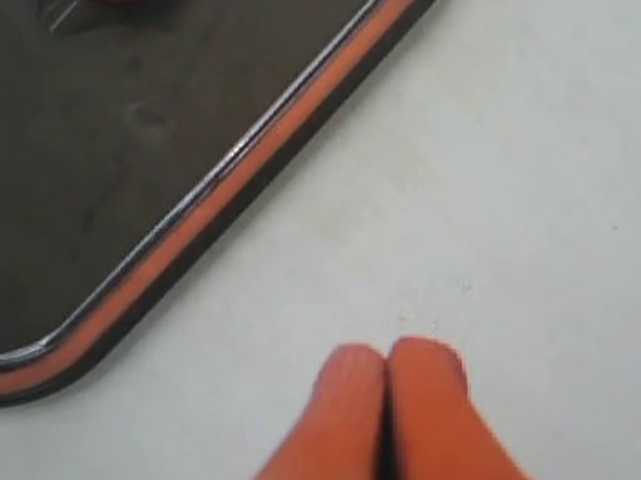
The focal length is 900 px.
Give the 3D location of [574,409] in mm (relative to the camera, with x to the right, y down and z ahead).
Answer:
(85, 56, 300)

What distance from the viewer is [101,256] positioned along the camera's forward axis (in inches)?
10.80

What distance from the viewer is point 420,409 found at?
97 mm

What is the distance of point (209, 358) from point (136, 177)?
2.36 inches

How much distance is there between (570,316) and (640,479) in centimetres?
6.1

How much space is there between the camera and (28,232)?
0.272 metres

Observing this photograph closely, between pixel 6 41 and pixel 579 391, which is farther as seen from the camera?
pixel 579 391

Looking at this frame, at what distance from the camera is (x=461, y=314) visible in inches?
11.51

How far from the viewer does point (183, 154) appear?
274 millimetres

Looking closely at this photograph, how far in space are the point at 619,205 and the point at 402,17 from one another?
97mm

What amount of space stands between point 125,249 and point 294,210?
5.2 cm

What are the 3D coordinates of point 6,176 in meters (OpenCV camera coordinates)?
(-0.091, -0.019, 0.270)

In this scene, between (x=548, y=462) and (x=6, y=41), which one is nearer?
(x=6, y=41)

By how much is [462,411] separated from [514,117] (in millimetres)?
205

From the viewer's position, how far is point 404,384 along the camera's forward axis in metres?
0.102

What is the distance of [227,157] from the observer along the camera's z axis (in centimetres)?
27.4

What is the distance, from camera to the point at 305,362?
11.35 inches

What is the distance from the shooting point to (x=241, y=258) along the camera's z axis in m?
0.283

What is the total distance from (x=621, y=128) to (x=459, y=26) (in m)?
0.065

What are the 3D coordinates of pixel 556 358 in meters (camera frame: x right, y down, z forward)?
(0.078, 0.039, 0.297)
